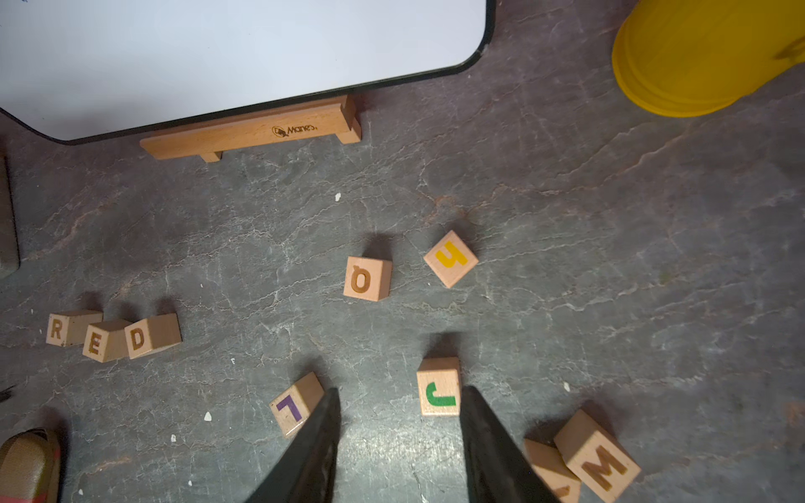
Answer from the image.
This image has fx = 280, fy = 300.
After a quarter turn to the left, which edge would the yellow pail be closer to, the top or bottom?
top
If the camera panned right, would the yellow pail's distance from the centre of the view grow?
no
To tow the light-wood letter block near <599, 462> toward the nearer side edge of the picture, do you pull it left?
no
